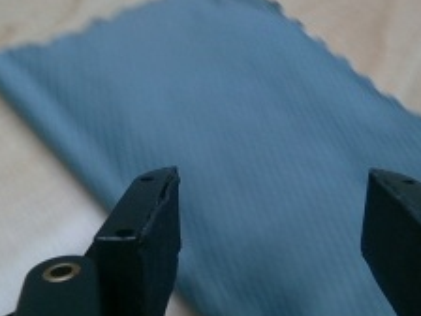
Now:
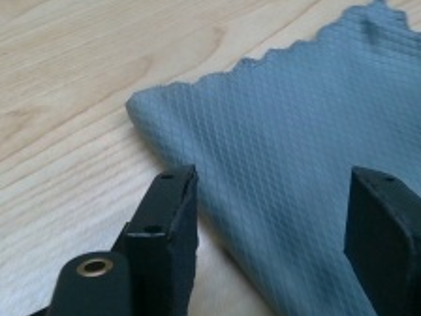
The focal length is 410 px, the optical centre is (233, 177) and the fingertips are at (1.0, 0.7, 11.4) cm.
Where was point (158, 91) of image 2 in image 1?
[9, 51]
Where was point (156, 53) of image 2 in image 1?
[18, 24]
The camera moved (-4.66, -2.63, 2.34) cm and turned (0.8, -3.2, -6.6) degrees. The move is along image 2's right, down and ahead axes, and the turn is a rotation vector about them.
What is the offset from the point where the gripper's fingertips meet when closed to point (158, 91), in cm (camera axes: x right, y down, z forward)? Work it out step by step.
Same point in image 1: (9, 51)
Lens distortion: small
Without the rotation = (9, 51) rotated by (-0.8, 3.2, 6.6) degrees = (54, 38)
Disparity in x = 54 − 158 = -104 px
Pixels from centre = 54 − 233 = -179 px
Depth = (focal length × move right − pixels from centre × move ahead) / disparity = (410 × (-4.66) − (-179) × 2.34) / (-104) = (-1910.6 − (-418.86)) / (-104) = -1491.74 / (-104) = 14.3 cm
Right of the camera = (x − centre x) × depth / focal length = (158 − 233) × 14.3 / 410 = -2.6 cm
Down from the camera = (y − centre y) × depth / focal length = (91 − 177) × 14.3 / 410 = -3.0 cm
From the fingertips = (right, down, depth) − fingertips = (-2.6, -3.0, 14.3) − (1.0, 0.7, 11.4) = (-3.6, -3.7, 2.9) cm
Is that point where the fingertips would close? no
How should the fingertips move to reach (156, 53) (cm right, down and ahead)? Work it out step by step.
Same point in image 1: (18, 24)
Lens distortion: small
Without the rotation = (18, 24) rotated by (-0.8, 3.2, 6.6) degrees = (65, 13)
Disparity in x = 65 − 156 = -91 px
Pixels from centre = 65 − 233 = -168 px
Depth = (focal length × move right − pixels from centre × move ahead) / disparity = (410 × (-4.66) − (-168) × 2.34) / (-91) = (-1910.6 − (-393.12)) / (-91) = -1517.48 / (-91) = 16.7 cm
Right of the camera = (x − centre x) × depth / focal length = (156 − 233) × 16.7 / 410 = -3.1 cm
Down from the camera = (y − centre y) × depth / focal length = (53 − 177) × 16.7 / 410 = -5.1 cm
From the fingertips = (right, down, depth) − fingertips = (-3.1, -5.1, 16.7) − (1.0, 0.7, 11.4) = (-4.1, -5.8, 5.3) cm
Is that point where the fingertips would close? no
